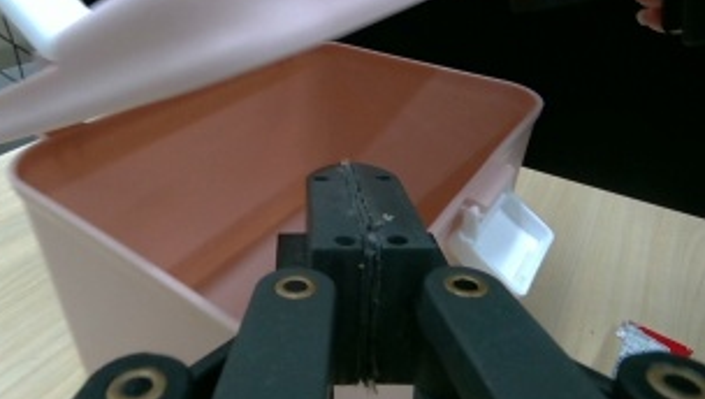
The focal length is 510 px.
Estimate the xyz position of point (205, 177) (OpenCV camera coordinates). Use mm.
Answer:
(-86, -13, 287)

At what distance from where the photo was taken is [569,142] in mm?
891

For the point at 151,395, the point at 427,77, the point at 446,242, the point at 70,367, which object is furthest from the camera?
the point at 427,77

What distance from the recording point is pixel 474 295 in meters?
0.070

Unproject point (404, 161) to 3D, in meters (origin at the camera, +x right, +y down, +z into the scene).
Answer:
(0.034, -0.026, 0.337)

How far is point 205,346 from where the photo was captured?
0.134 metres

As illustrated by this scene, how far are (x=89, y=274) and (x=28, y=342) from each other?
0.139 metres

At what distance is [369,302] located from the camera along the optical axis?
0.261 feet

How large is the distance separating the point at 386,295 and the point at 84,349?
20.2 centimetres

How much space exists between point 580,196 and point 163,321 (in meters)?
0.375

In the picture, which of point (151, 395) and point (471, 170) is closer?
point (151, 395)

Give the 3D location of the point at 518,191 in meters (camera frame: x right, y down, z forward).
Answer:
(0.136, -0.007, 0.430)

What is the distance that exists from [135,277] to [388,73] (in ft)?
0.705

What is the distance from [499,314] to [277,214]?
1.011ft

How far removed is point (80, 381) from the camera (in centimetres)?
25.2

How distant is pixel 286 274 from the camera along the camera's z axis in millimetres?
72

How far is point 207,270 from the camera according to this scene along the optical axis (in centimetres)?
31.4

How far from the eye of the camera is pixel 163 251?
0.275 metres

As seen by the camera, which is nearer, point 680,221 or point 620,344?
point 620,344

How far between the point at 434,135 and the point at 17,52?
1533 mm

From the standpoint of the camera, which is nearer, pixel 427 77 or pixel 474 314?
pixel 474 314

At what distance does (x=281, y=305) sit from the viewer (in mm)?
66

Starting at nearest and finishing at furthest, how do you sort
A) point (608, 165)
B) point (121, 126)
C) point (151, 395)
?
1. point (151, 395)
2. point (121, 126)
3. point (608, 165)
